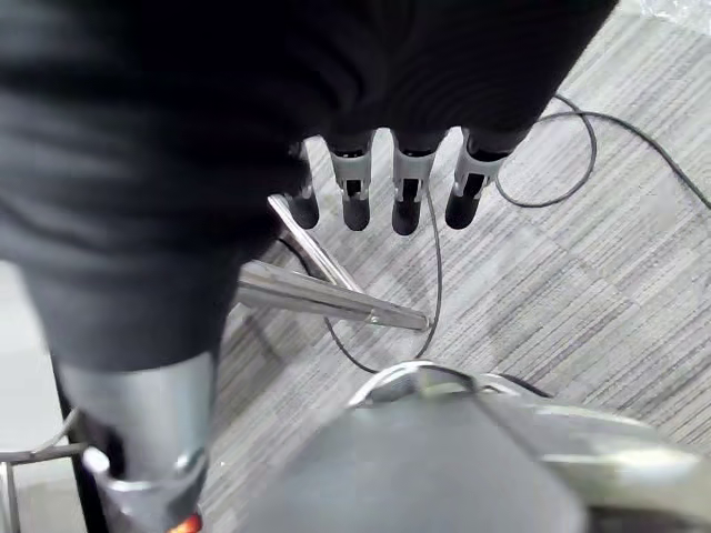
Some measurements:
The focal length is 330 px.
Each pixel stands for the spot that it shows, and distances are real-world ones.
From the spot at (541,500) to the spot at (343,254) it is 642 millimetres.
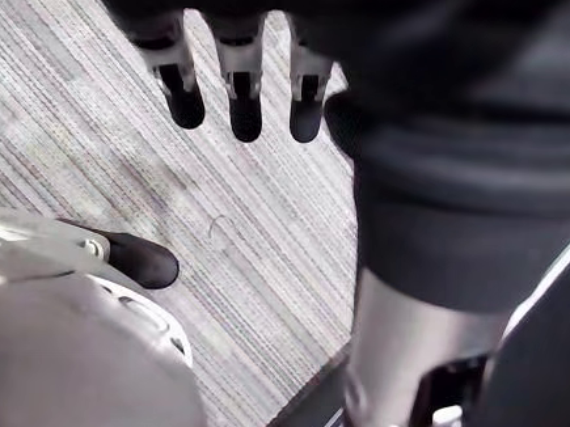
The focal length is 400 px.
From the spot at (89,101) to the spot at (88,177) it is 101 millimetres.
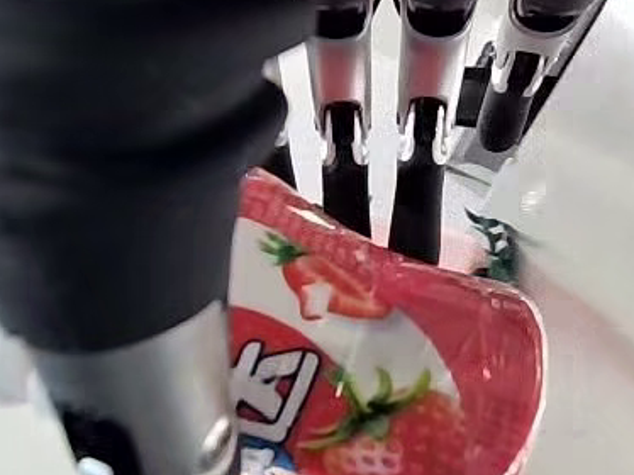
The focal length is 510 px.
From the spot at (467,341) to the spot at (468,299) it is 8 millimetres.
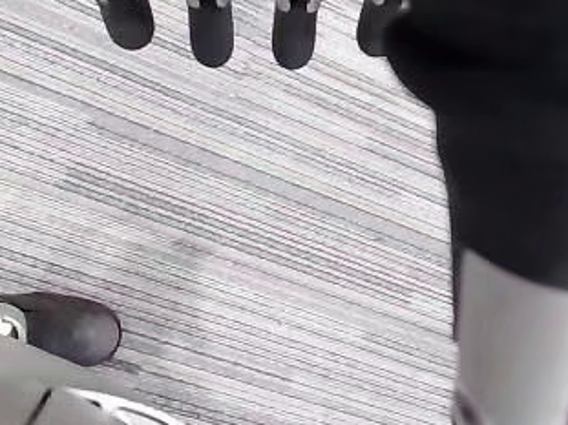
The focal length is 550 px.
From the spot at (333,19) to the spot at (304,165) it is 176 millimetres.
